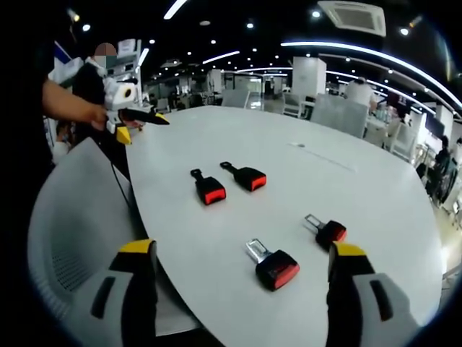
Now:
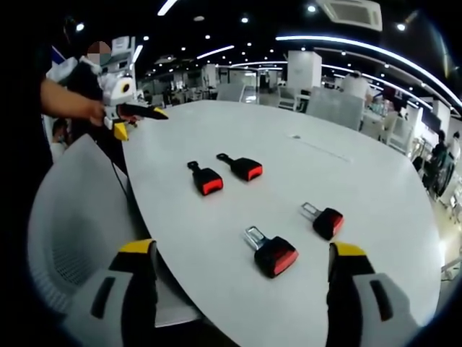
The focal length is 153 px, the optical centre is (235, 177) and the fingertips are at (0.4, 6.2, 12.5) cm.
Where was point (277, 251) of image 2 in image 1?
[279, 265]
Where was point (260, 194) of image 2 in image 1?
[263, 205]
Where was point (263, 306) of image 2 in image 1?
[262, 319]
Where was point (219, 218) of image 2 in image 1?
[221, 229]
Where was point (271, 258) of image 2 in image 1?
[272, 272]
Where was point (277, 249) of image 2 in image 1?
[279, 262]
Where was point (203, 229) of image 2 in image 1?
[204, 240]
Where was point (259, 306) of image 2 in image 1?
[258, 319]
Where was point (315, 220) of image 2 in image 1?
[318, 233]
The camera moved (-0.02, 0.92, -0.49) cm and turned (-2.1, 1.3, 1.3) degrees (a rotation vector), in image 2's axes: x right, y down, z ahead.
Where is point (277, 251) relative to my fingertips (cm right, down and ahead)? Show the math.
In image 1: (279, 265)
Lens distortion: too large to triangulate
Depth by eye ≈ 18.0 cm
Right of the camera ≈ 5.5 cm
Down from the camera ≈ 9.8 cm
Offset = (right, down, depth) - fingertips = (5.5, 9.8, 18.0) - (0.4, 6.2, 12.5) = (5.1, 3.6, 5.5) cm
Between the fingers? no
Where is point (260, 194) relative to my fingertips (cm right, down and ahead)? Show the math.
In image 1: (263, 205)
Lens distortion: small
With the camera's turn undone = (263, 205) rotated by (2.1, -1.3, -1.3) degrees = (260, 199)
Disparity in y = 199 - 194 = 5 px, too small to triangulate
Depth by eye ≈ 31.8 cm
Right of the camera = (x - centre x) · depth / focal length = (260 - 235) · 31.8 / 153 = 5.2 cm
Down from the camera = (y - centre y) · depth / focal length = (194 - 177) · 31.8 / 153 = 3.5 cm
Offset = (right, down, depth) - fingertips = (5.2, 3.5, 31.8) - (0.4, 6.2, 12.5) = (4.8, -2.7, 19.3) cm
Between the fingers? no
